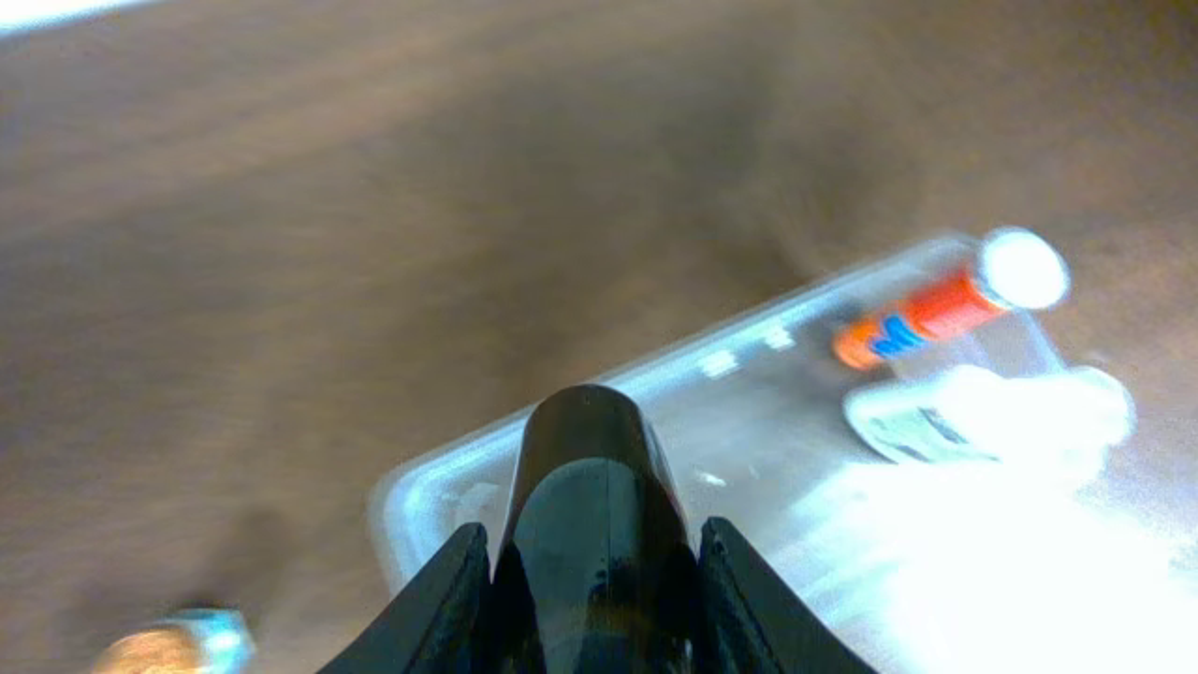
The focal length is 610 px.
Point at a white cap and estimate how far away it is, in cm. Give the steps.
Location: (1021, 263)
Endpoints: (988, 235), (1056, 302)
Apparent span = sqrt((1056 - 988)^2 + (302 - 235)^2) = 95 px
Real span ≈ 4.0 cm
Distance from the camera = focal length * real span / apparent span = 610 * 4.0 / 95 = 25.7 cm
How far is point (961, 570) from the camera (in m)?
0.37
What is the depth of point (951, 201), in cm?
43.8
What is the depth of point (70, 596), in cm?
31.9
